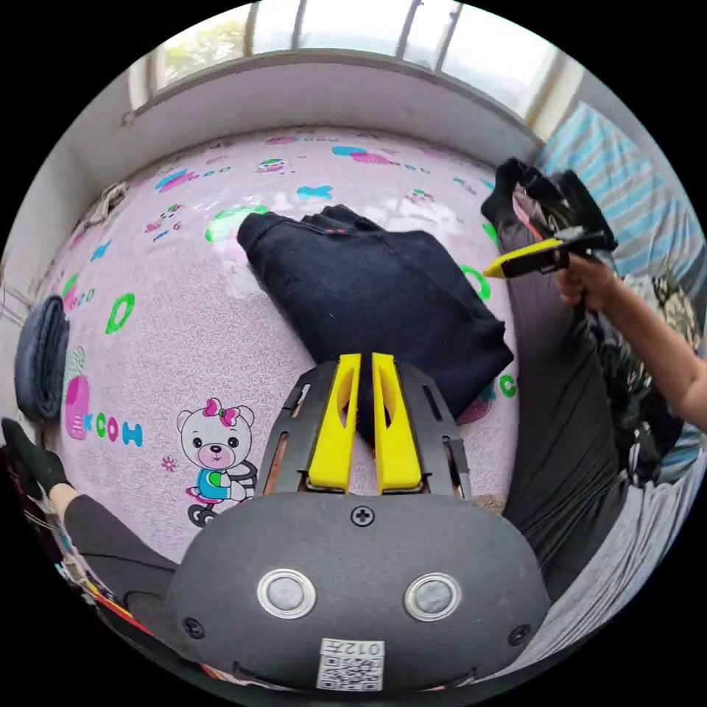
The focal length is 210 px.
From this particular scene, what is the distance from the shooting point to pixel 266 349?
24.9 centimetres

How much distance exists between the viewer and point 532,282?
310mm

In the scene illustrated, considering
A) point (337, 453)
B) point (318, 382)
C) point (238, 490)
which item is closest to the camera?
point (337, 453)

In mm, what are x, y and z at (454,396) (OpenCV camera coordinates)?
(112, 44, 220)

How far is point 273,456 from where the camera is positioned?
68mm

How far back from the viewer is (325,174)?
0.423 metres

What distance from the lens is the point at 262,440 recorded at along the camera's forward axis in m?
0.213

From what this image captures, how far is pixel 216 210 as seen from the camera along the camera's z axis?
1.075ft

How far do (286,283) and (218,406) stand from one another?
0.170 meters

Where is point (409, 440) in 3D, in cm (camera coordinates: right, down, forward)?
(2.0, 3.1, 7.4)

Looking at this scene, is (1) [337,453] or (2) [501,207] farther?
(2) [501,207]

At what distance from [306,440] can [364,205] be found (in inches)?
19.24

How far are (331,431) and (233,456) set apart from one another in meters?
0.200

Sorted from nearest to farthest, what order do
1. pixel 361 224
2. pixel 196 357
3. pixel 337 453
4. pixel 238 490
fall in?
pixel 337 453
pixel 238 490
pixel 196 357
pixel 361 224

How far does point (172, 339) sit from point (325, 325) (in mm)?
233

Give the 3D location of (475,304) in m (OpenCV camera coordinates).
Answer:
(0.179, -0.081, 0.276)

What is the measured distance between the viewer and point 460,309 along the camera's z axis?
0.853ft

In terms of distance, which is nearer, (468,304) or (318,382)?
(318,382)

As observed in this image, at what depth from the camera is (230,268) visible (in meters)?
0.281

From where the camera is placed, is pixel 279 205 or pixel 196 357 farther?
pixel 279 205

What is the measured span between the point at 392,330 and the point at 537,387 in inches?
10.09

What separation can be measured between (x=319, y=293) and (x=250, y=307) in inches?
4.61

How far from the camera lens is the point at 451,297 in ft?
0.866
